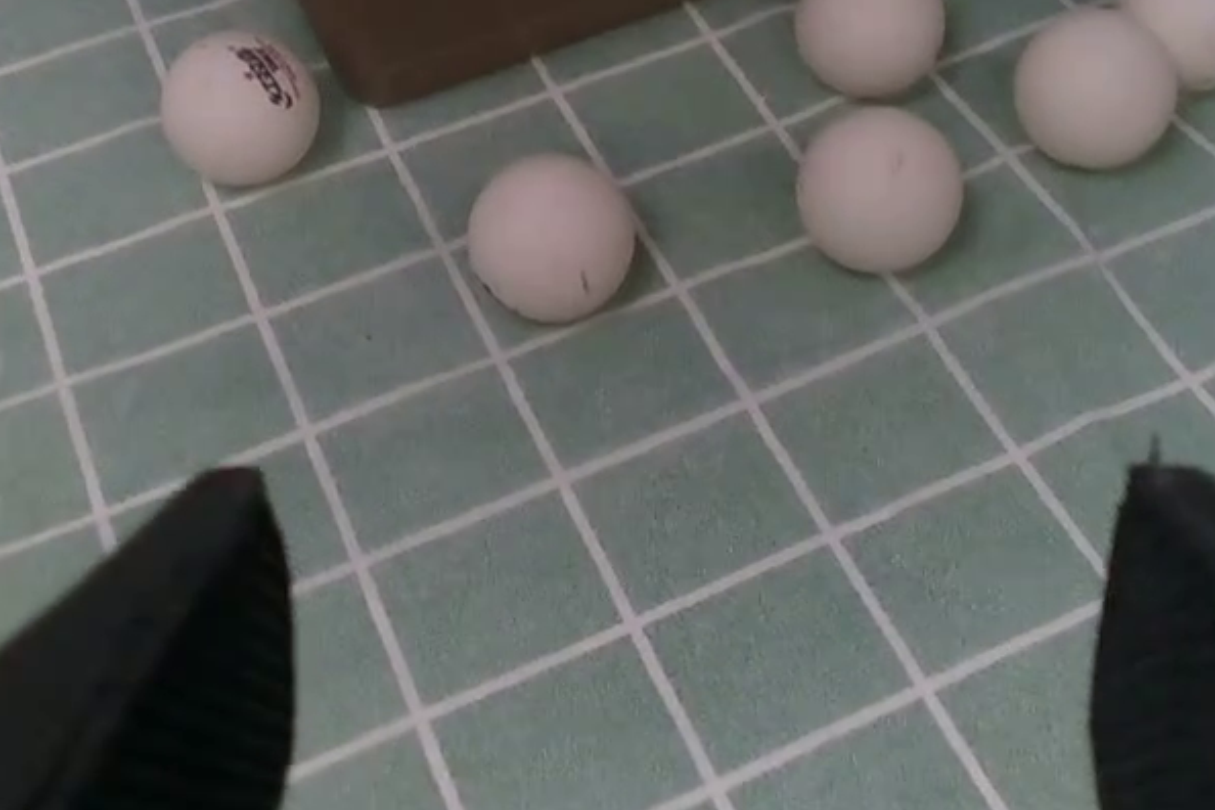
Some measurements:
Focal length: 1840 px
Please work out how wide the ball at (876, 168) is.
About 3.9 cm, judging by the image.
